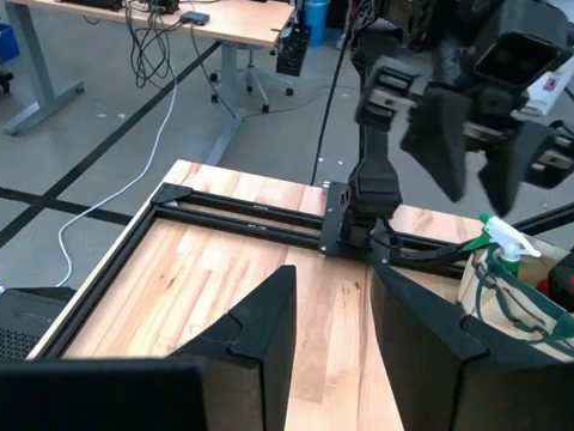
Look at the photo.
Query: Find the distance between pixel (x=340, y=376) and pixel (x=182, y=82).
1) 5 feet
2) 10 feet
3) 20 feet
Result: 2
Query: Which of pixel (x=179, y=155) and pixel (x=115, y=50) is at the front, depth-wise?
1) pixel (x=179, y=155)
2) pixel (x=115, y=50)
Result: 1
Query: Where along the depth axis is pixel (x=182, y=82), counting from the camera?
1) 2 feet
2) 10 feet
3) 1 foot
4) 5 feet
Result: 2
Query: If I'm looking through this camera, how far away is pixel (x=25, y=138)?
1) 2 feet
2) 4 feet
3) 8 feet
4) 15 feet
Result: 3
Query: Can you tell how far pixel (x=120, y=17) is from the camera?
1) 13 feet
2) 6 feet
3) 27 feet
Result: 2
